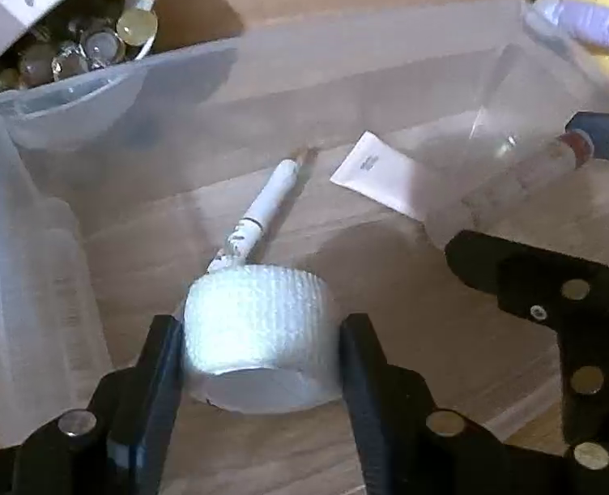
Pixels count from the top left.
**Question:** Tell me if the point at <415, 449> is farther away than the point at <117, 168>.
[A] Yes [B] No
**Answer:** B

**Question:** Which has the larger distance to the camera, the point at <534, 329> or the point at <602, 26>?
[A] the point at <534, 329> [B] the point at <602, 26>
**Answer:** B

**Question:** How much is the distance from the point at <415, 449> to the point at <184, 138>?
[A] 33 centimetres [B] 16 centimetres
**Answer:** B

